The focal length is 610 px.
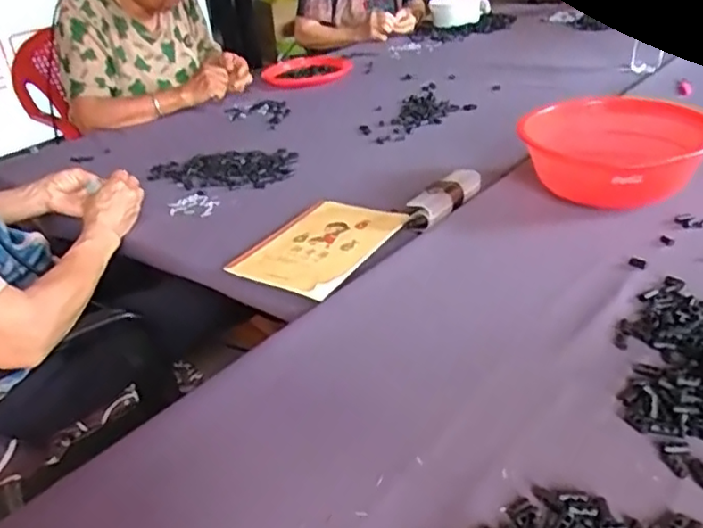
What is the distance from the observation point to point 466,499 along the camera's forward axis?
1.421 feet

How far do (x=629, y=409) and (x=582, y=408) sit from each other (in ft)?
0.116

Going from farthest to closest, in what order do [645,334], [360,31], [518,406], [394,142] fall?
[360,31] > [394,142] > [645,334] > [518,406]

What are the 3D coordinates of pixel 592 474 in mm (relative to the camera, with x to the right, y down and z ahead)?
(173, 151, 441)

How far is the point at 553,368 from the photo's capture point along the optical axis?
1.794ft

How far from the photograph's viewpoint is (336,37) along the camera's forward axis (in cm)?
220.7

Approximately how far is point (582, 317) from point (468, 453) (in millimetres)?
215

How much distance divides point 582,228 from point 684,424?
1.113 feet

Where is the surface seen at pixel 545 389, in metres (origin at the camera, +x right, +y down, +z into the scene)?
(0.166, 0.107, 0.526)

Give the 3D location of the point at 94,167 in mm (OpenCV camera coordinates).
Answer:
(-506, -190, 1208)

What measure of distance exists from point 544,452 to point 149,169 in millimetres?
890

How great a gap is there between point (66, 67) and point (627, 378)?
4.458 ft

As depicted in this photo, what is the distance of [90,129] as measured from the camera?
56.56 inches

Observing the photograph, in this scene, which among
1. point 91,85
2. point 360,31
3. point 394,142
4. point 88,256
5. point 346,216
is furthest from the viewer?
point 360,31

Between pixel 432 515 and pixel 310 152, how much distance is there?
82.0 centimetres

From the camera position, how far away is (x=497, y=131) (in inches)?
46.96

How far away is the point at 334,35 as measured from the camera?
219.2 centimetres

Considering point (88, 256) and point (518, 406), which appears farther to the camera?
point (88, 256)

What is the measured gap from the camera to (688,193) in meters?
0.803

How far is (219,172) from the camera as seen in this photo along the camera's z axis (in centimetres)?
108.9

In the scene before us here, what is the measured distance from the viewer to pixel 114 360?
0.816m

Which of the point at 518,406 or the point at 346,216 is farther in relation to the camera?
the point at 346,216
